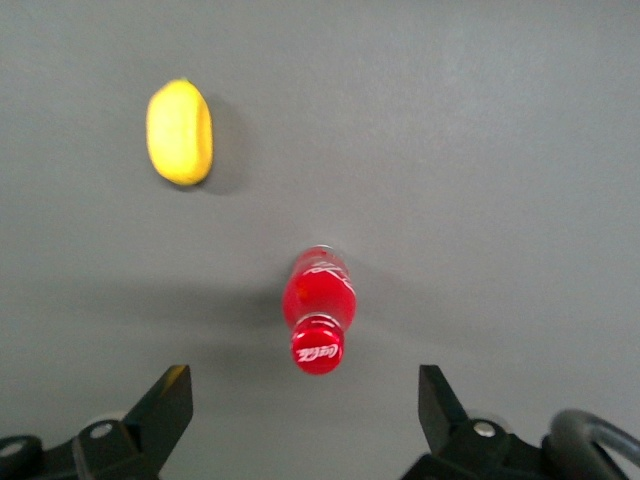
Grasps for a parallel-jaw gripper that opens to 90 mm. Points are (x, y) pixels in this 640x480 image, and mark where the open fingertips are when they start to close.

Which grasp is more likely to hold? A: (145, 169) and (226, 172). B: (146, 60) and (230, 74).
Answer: A

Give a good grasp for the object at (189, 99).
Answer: [[145, 134], [224, 135]]

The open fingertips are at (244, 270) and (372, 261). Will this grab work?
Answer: No

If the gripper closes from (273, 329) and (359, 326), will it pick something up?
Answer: Yes

